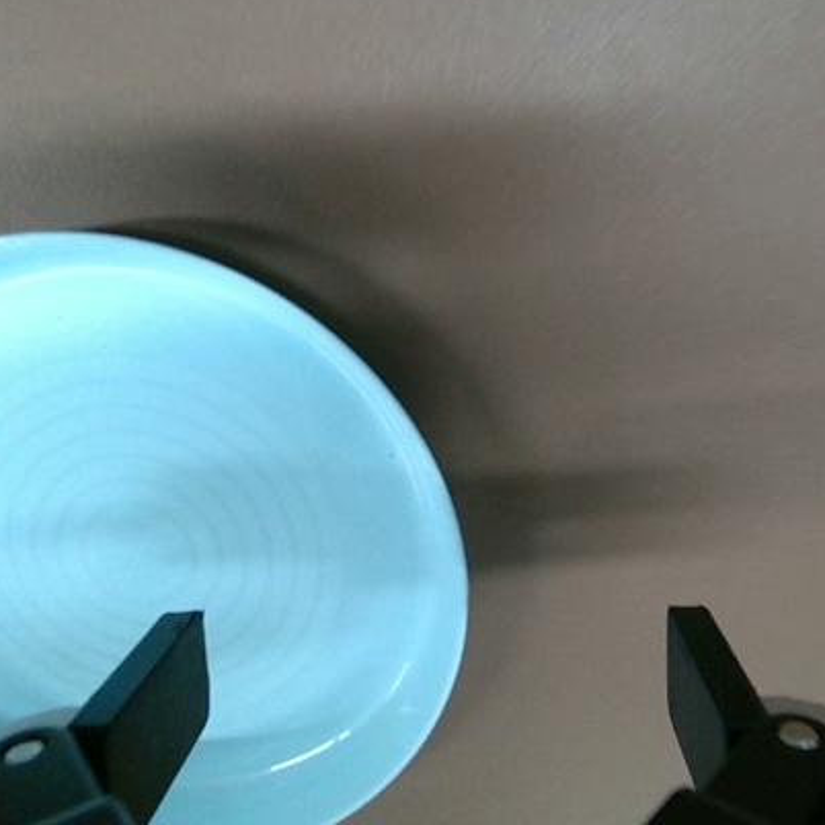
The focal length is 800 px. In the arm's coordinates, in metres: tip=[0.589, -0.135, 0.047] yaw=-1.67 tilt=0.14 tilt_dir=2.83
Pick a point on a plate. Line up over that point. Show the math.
Plate: pixel (136, 518)
Where the gripper would land: (452, 515)
Offset right in the image: about -0.089 m
Offset up in the image: about -0.004 m
Image right, in the arm's axes = (cos(yaw), sin(yaw)) = (cos(-1.67), sin(-1.67)) = (-0.099, -0.995)
Image up, in the arm's axes = (-sin(yaw), cos(yaw)) = (0.995, -0.099)
Move = offset right * image right + offset up * image up = -0.089 * (-0.099, -0.995) + (-0.004) * (0.995, -0.099) = (0.005, 0.089) m
Goal = tip + move = (0.589, -0.135) + (0.005, 0.089) = (0.594, -0.046) m
Length of the move = sqrt(0.005^2 + 0.089^2) = 0.089 m
Lined up already (within 0.02 m)? 0.089 >= 0.02, so no
